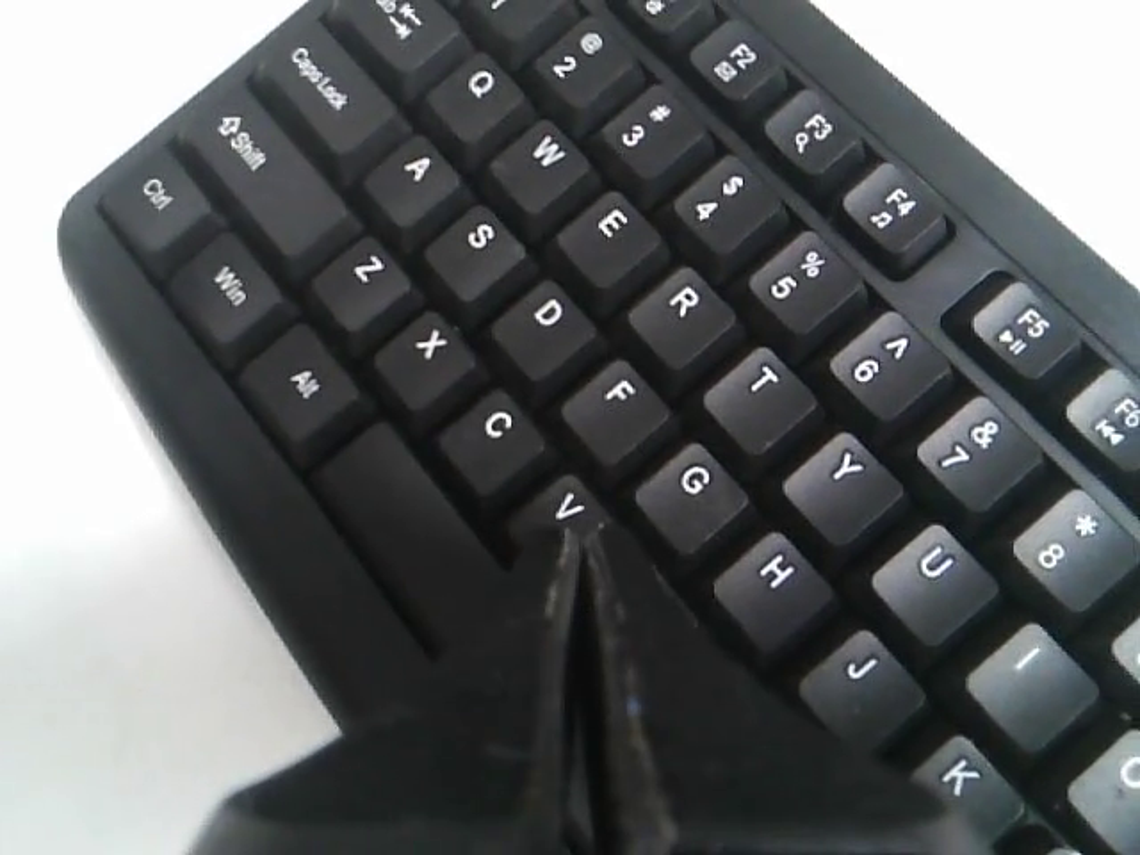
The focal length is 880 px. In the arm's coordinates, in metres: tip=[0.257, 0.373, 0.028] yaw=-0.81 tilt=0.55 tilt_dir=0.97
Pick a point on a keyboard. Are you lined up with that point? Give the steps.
Keyboard: at (465, 276)
Where the gripper would land: (591, 628)
Gap right in the image: about -0.022 m
Gap up in the image: about 0.060 m
Image right, in the arm's axes = (cos(yaw), sin(yaw)) = (cos(-0.81), sin(-0.81)) = (0.689, -0.724)
Image up, in the arm's axes = (-sin(yaw), cos(yaw)) = (0.724, 0.689)
Move = gap right * image right + gap up * image up = -0.022 * (0.689, -0.724) + 0.060 * (0.724, 0.689) = (0.028, 0.057) m
Target = tip + move = (0.257, 0.373) + (0.028, 0.057) = (0.285, 0.430) m
Length of the move = sqrt(0.028^2 + 0.057^2) = 0.064 m
Lined up (within 0.02 m)? 0.064 >= 0.02, so no
